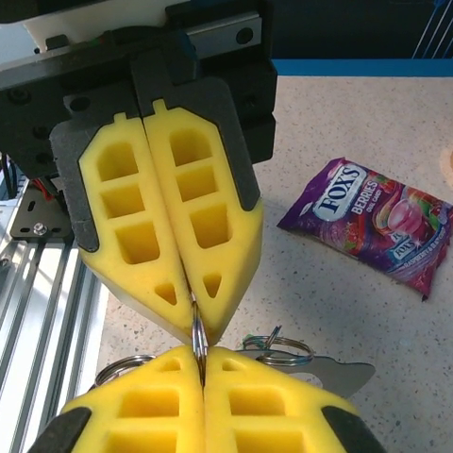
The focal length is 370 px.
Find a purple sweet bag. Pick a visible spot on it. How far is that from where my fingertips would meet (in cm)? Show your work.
Where the fingertips would meet: at (205, 367), depth ≈ 9.3 cm
Purple sweet bag: at (373, 222), depth ≈ 38.8 cm
Forward = object depth − fingertip depth = 38.8 − 9.3 = 29.5 cm
Right of the fingertips ≈ 18.2 cm
Down from the fingertips ≈ -4.3 cm
Total distance = √(forward² + right² + down²) = √(29.5² + 18.2² + (-4.3)²) = 34.9 cm
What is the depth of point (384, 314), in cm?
35.7
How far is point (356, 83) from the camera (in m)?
0.606
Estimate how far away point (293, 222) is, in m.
0.412
